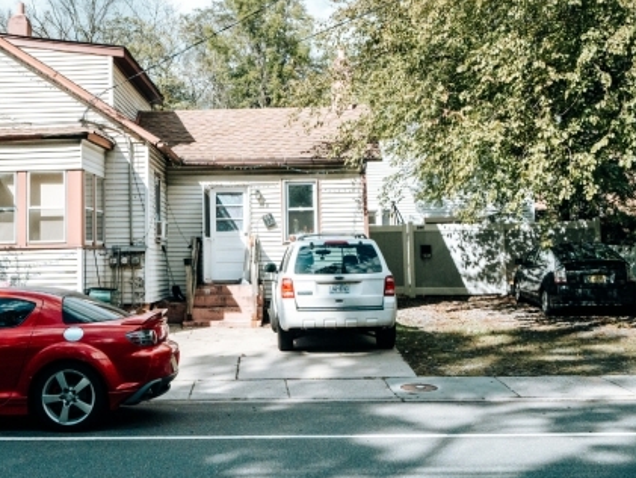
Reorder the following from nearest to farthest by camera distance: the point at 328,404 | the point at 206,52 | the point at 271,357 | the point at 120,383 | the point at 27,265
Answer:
the point at 120,383
the point at 328,404
the point at 271,357
the point at 27,265
the point at 206,52

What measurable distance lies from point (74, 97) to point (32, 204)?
2878 mm

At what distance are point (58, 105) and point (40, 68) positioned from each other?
0.90m

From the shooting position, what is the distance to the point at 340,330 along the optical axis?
1302 cm

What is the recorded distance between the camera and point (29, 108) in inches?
689

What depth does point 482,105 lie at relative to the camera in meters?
15.3

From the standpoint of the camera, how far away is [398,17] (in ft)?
58.4

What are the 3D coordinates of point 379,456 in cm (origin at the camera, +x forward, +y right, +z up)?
(719, 52, -189)

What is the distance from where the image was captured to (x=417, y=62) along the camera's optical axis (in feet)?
54.8

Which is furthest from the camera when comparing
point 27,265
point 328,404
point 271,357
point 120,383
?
point 27,265

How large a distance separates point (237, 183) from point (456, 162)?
6654 millimetres

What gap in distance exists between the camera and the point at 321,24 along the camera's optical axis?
888 inches

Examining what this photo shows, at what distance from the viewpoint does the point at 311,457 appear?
7.09 meters

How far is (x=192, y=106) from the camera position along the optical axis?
45450 millimetres

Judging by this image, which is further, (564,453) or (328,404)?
(328,404)

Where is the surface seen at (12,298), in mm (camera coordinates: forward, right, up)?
(8440, -3337, -661)

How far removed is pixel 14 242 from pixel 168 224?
479 cm

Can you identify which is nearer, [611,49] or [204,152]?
[611,49]

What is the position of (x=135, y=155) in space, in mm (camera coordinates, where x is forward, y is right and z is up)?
(17976, -4211, 1931)

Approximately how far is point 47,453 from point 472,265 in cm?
1843

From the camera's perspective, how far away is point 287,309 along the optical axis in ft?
42.4

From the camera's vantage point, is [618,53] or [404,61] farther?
[404,61]

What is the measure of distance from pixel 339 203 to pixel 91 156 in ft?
22.0
